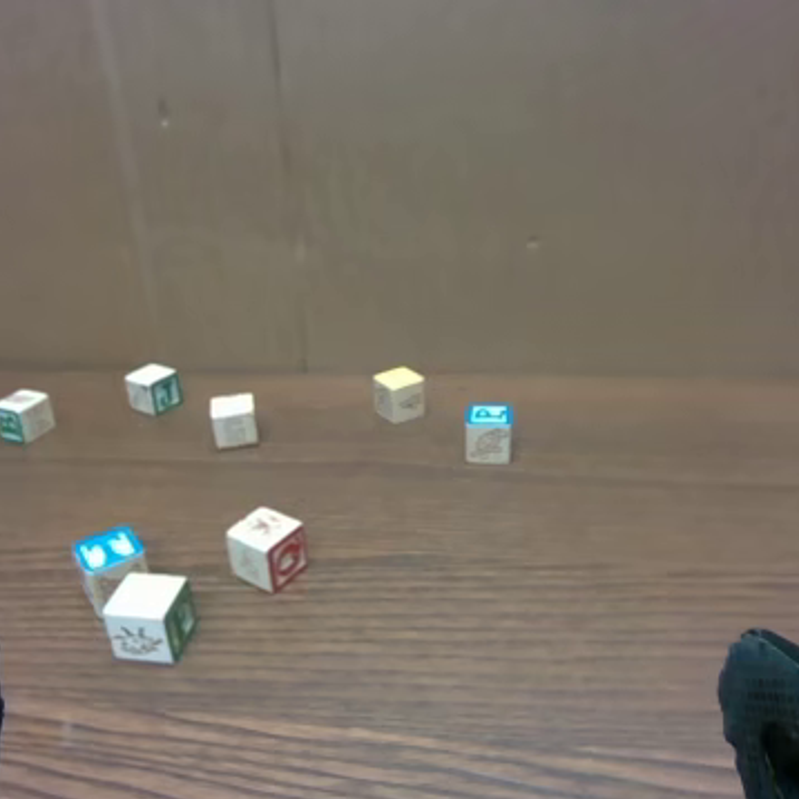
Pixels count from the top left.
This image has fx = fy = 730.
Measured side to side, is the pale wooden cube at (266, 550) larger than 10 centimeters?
no
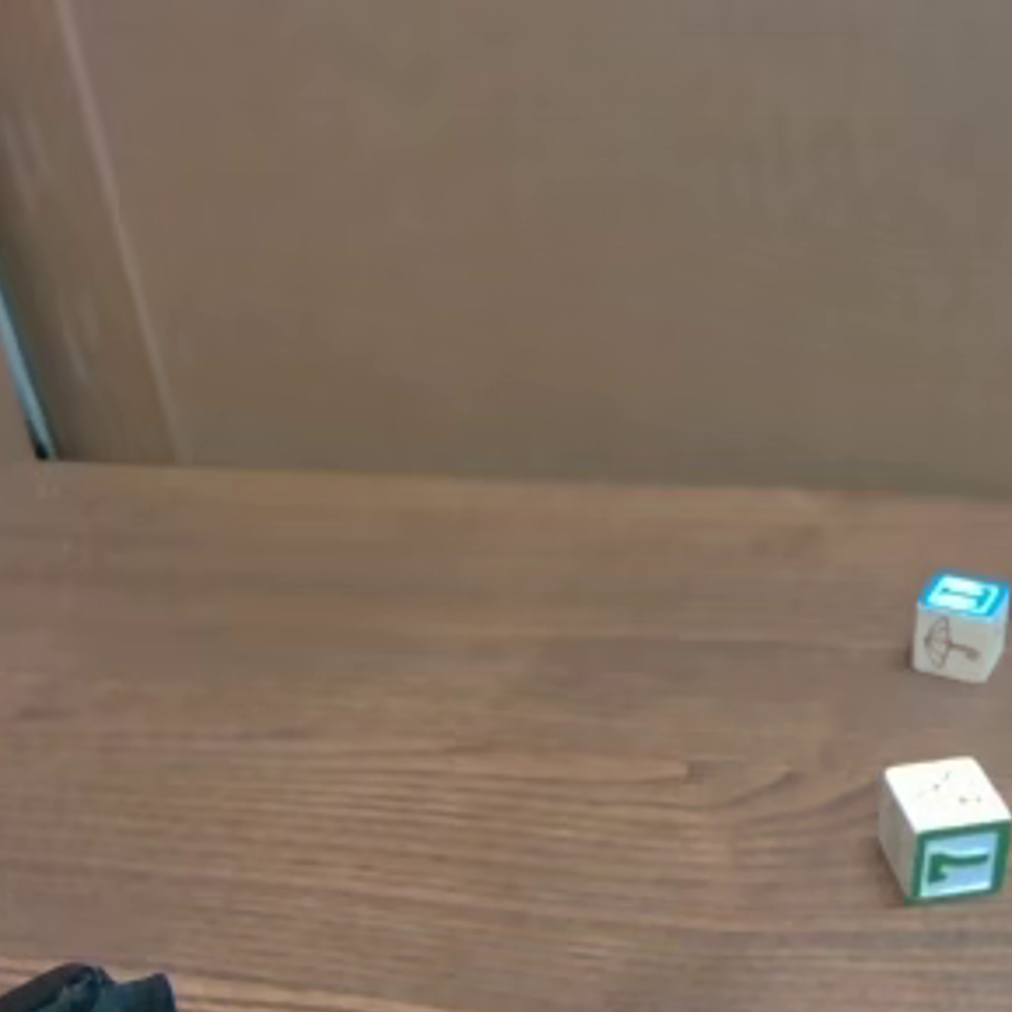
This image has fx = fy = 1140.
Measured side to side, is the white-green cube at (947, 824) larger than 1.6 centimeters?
yes
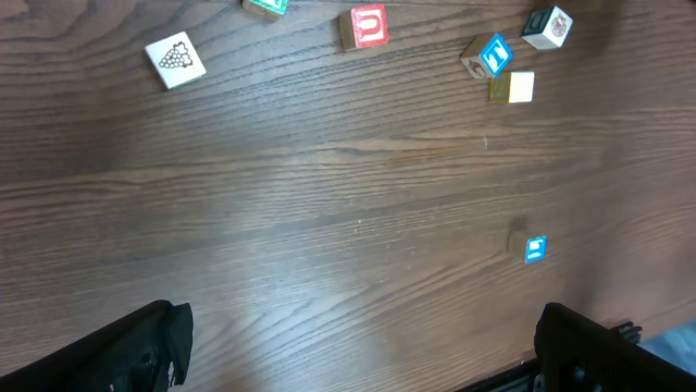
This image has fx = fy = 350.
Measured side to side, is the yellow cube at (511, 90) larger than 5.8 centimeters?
no
